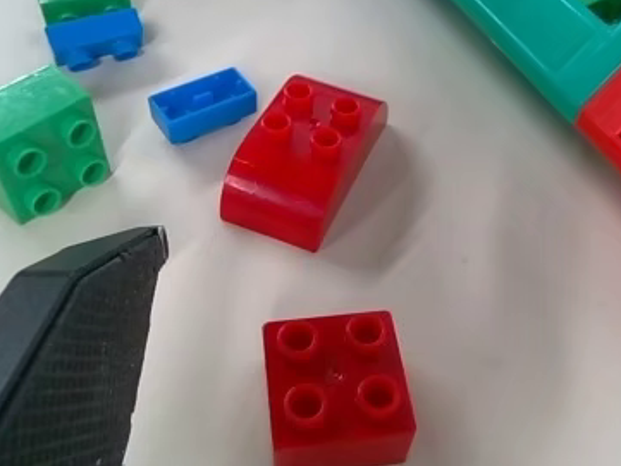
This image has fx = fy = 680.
Question: Checking: how far is the spot at <81, 131> from my camera right now, in m? Roughly is fine.
Answer: 0.19m

Question: How much distance separates the camera from the spot at <239, 427>, in m? Roughly is fine.
Answer: 0.16m

Question: farther from camera: the spot at <348, 301> or the red square block @ <339, 391>?
Answer: the spot at <348, 301>

Question: What's the distance from my viewpoint to the spot at <190, 236>, in m? Roughly is fine.
Answer: 0.20m

Question: Check whether the distance from the camera to the spot at <513, 394> exceeds 0.4m. Answer yes or no.
Answer: no

